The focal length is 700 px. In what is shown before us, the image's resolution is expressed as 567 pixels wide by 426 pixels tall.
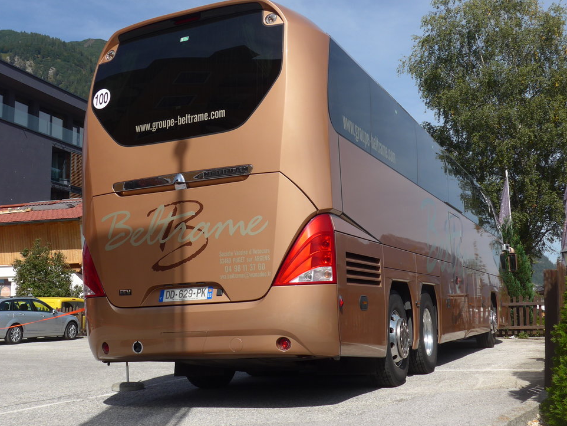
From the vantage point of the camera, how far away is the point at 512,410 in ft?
19.3

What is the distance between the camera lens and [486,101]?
34110mm

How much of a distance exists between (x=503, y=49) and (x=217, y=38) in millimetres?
30848

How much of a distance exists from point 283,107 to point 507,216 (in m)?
21.9

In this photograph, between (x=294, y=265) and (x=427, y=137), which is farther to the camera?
(x=427, y=137)

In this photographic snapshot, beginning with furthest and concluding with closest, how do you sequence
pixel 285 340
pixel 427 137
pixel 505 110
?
pixel 505 110 → pixel 427 137 → pixel 285 340

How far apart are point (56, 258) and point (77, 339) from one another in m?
7.57

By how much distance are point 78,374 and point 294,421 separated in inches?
267

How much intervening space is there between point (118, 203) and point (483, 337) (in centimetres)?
1206

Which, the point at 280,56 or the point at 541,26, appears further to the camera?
the point at 541,26

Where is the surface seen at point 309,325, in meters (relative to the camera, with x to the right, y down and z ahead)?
(0.24, 1.04, 6.43)

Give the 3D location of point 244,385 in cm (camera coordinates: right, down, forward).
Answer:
(-54, 238, 961)

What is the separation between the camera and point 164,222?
707 centimetres

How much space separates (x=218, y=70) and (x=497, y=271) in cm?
1296

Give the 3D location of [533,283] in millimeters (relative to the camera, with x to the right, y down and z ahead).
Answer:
(9315, 2629, 26175)

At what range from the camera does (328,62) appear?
23.7 ft

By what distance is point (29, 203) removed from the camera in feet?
131

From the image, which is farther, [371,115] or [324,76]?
[371,115]

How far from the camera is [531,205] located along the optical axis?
34.0m

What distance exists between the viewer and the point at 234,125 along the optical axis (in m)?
6.83

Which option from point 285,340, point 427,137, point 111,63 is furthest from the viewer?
point 427,137

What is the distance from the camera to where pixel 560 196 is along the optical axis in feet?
113

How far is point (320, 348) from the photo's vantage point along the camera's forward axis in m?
6.48
